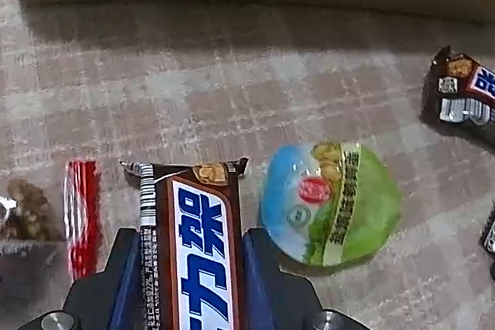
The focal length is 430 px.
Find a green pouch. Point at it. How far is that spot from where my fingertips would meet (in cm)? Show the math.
Where the fingertips would meet: pixel (191, 242), depth ≈ 13.1 cm
Green pouch: pixel (330, 211), depth ≈ 12.4 cm
Forward = object depth - fingertip depth = 12.4 - 13.1 = -0.7 cm
Right of the fingertips ≈ 4.2 cm
Down from the fingertips ≈ -1.0 cm
Straight-line distance = √(forward² + right² + down²) = √((-0.7)² + 4.2² + (-1.0)²) = 4.4 cm
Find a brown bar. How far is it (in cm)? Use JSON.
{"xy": [194, 282], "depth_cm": 10.3}
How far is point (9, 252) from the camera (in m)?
0.10
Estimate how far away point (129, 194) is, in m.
0.13
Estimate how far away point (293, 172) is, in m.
0.13
